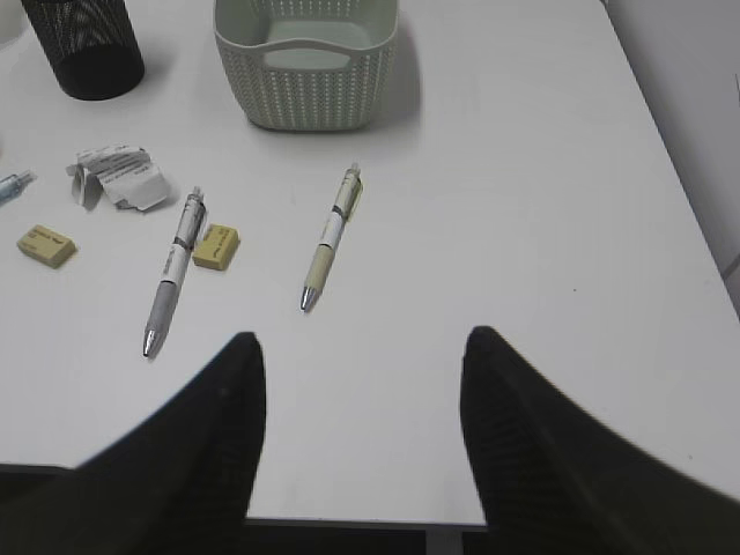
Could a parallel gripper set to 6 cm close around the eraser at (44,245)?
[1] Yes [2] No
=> 1
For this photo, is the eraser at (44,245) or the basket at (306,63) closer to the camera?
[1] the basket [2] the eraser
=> 2
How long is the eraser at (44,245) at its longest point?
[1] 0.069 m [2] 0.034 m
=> 2
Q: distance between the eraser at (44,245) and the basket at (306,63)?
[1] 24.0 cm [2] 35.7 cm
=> 1
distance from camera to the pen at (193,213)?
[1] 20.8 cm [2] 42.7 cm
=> 2
